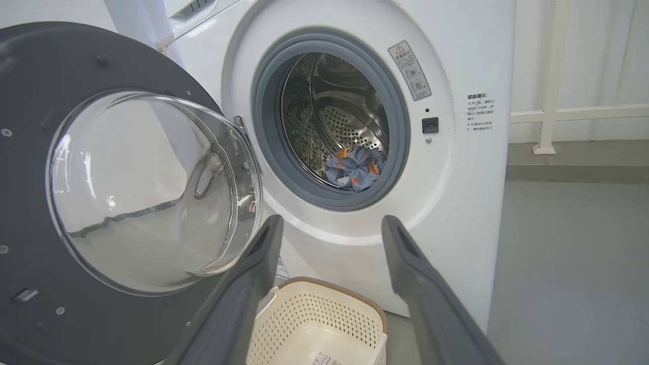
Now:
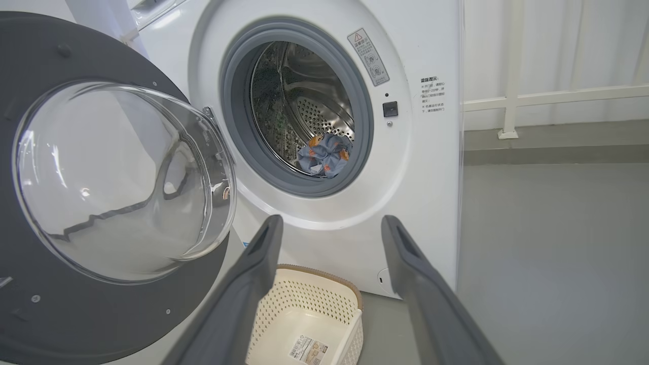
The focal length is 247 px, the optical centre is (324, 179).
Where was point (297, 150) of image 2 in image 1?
[323, 160]
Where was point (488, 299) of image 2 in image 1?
[523, 329]
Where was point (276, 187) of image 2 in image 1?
[302, 197]
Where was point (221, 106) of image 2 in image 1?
[252, 115]
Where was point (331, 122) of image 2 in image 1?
[359, 132]
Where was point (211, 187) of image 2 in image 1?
[238, 199]
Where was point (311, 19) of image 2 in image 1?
[351, 30]
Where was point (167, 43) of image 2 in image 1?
[202, 52]
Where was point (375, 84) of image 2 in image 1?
[415, 98]
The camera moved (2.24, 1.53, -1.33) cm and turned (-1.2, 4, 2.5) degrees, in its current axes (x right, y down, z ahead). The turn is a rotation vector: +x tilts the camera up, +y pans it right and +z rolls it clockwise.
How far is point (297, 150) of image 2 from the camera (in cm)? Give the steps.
Match in image 1: (323, 160)
Lens distortion: small
With the camera's turn undone = (323, 160) rotated by (1.2, -4, -2.5) degrees = (305, 155)
Parallax in x = 305 − 297 = 8 px, too small to triangulate
Depth ≈ 62.9 cm
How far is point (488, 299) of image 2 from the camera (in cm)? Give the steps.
Match in image 1: (523, 329)
Lens distortion: too large to triangulate
Depth ≈ 50.5 cm
